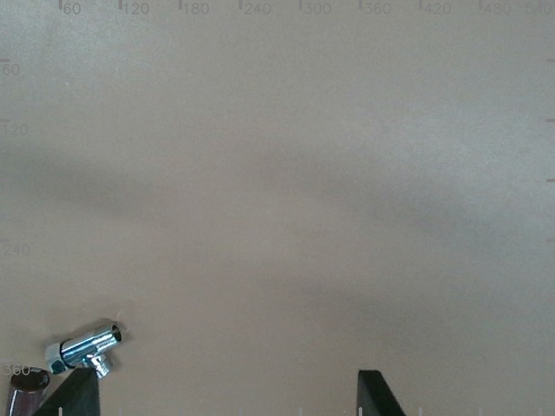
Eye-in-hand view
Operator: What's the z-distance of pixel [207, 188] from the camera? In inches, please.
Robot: Relative to the camera, pixel [207, 188] sits at a depth of 13.1 in.
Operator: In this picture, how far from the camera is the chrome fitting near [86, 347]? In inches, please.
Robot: The depth of the chrome fitting near [86, 347] is 13.1 in.
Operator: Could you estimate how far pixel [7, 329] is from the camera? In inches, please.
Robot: Pixel [7, 329] has a depth from the camera of 13.4 in.
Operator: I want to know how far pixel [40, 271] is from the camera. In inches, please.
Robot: Pixel [40, 271] is at a depth of 13.1 in.
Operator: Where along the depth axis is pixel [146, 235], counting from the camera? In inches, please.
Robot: Pixel [146, 235] lies at roughly 13.2 in from the camera.
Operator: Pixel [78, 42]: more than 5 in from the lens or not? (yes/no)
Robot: Yes
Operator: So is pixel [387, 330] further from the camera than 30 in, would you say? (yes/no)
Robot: No
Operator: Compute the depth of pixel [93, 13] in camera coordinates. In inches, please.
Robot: The range from the camera to pixel [93, 13] is 11.6 in.
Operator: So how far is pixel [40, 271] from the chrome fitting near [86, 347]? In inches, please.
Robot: distance from pixel [40, 271] to the chrome fitting near [86, 347] is roughly 2.8 in
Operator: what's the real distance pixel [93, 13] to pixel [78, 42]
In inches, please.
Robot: The straight-line distance between pixel [93, 13] and pixel [78, 42] is 0.9 in.
